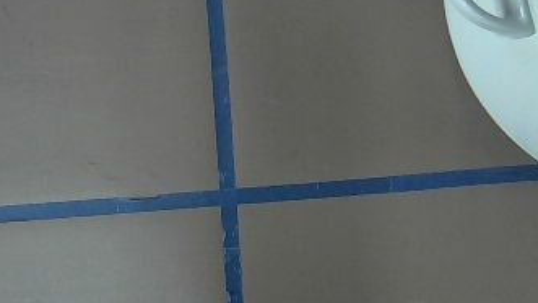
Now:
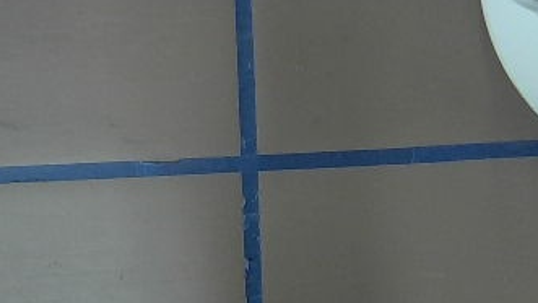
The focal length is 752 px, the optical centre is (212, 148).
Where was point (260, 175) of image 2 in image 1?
[240, 208]
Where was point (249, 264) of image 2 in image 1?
[231, 298]
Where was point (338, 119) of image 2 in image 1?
[315, 150]
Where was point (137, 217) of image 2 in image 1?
[118, 253]
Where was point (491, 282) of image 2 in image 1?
out of view
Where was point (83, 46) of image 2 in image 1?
[60, 85]
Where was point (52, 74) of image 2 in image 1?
[30, 113]
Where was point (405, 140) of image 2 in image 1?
[382, 169]
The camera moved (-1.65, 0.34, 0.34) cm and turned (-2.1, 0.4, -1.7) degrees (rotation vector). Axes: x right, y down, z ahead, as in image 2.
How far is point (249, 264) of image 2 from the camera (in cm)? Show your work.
Match in image 1: (231, 298)
Lens distortion: small
Corrected for the turn = (231, 298) rotated by (2.1, -0.4, 1.7) degrees = (222, 270)
Shift in x = 222 − 249 = -27 px
Pixels from centre = 222 − 212 = 10 px
Depth = (focal length × move right − pixels from centre × move ahead) ÷ shift = (752 × (-1.65) − 10 × 0.34) ÷ (-27) = (-1240.8 − 3.4) ÷ (-27) = -1244.2 ÷ (-27) = 46.1 cm
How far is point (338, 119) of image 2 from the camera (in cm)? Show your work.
Match in image 1: (315, 150)
Lens distortion: small
Corrected for the turn = (315, 150) rotated by (2.1, -0.4, 1.7) degrees = (310, 125)
Shift in x = 310 − 338 = -28 px
Pixels from centre = 310 − 212 = 98 px
Depth = (focal length × move right − pixels from centre × move ahead) ÷ shift = (752 × (-1.65) − 98 × 0.34) ÷ (-28) = (-1240.8 − 33.32) ÷ (-28) = -1274.12 ÷ (-28) = 45.5 cm
